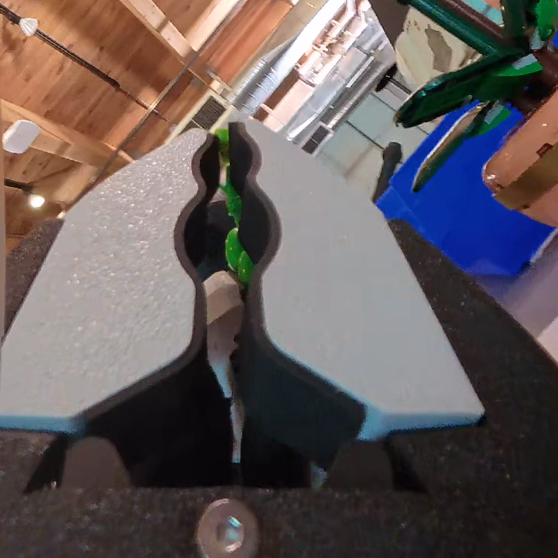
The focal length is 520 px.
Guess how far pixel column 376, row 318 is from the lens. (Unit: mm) Around 80 mm.
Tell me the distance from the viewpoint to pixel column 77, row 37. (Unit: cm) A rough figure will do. Estimated at 362 cm.
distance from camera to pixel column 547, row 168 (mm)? It's roughly 163 mm from the lens.
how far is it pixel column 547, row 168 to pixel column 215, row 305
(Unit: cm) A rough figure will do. About 11 cm apart.
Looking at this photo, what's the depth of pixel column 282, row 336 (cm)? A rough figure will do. Approximately 8 cm.
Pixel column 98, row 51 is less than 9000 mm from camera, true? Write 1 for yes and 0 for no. 1
